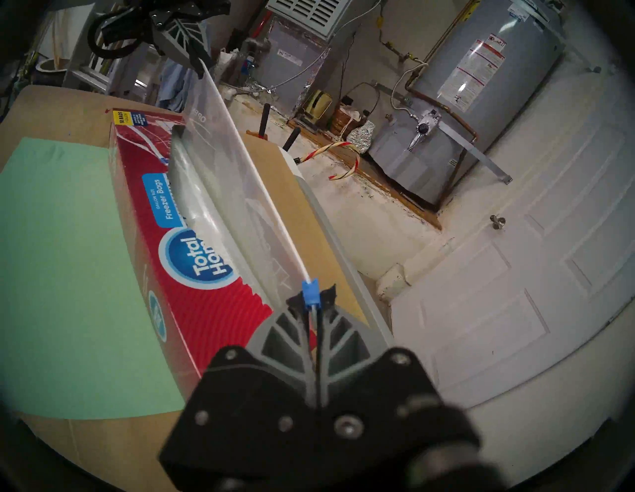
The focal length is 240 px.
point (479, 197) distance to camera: 52.2 inches.
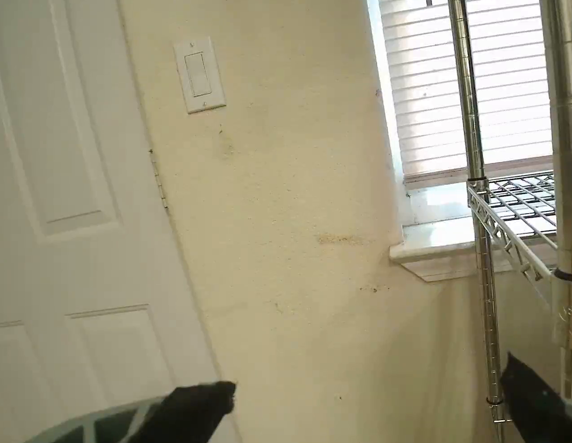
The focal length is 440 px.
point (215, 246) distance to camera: 32.4 inches.
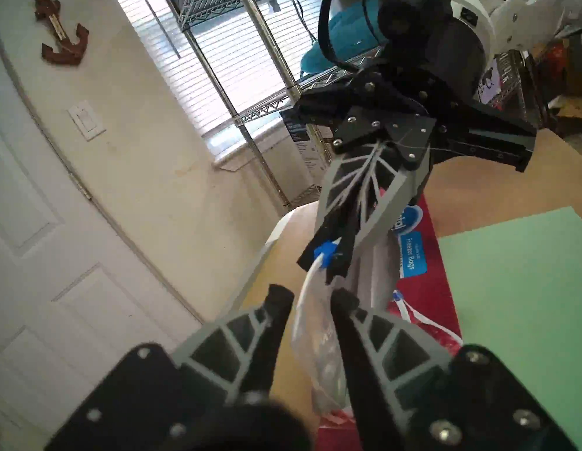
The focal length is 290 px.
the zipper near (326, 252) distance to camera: 5.2 inches.
